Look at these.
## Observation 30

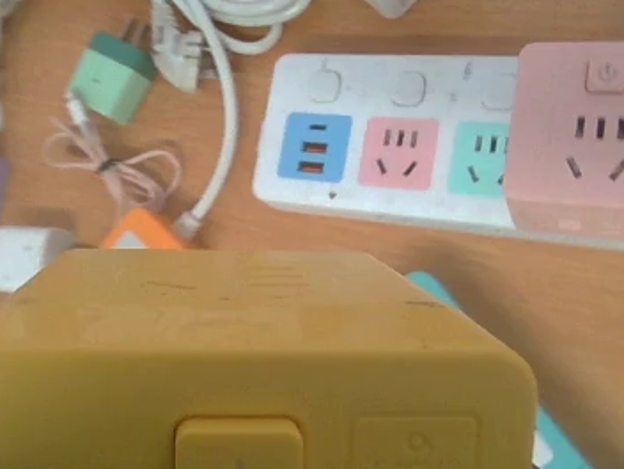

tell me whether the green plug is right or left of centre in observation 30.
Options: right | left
left
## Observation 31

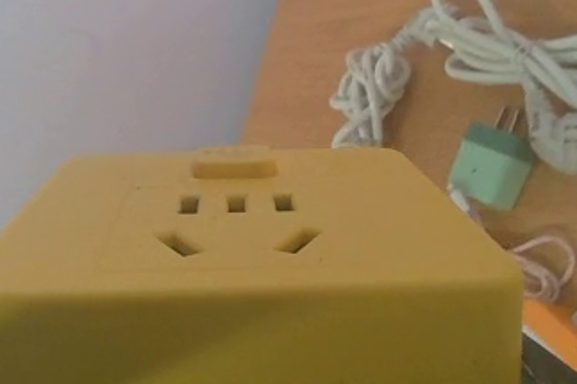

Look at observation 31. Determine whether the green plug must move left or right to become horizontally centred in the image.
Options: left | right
left
